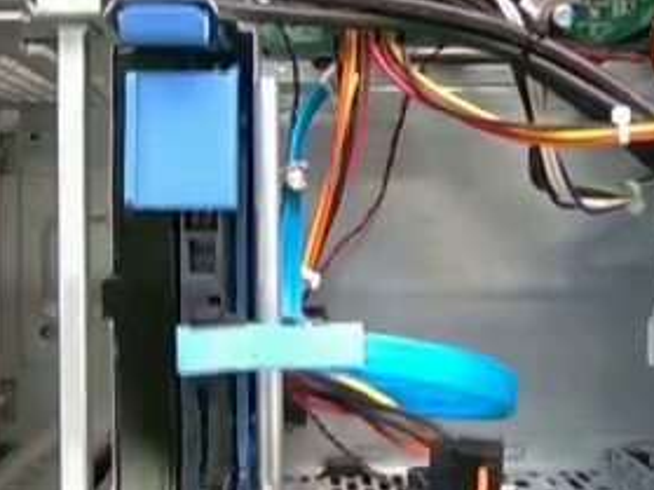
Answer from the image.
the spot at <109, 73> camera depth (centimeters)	18.9
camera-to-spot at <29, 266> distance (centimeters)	33.3
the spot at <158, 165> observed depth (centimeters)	18.0
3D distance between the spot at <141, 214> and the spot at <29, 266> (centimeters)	16.6
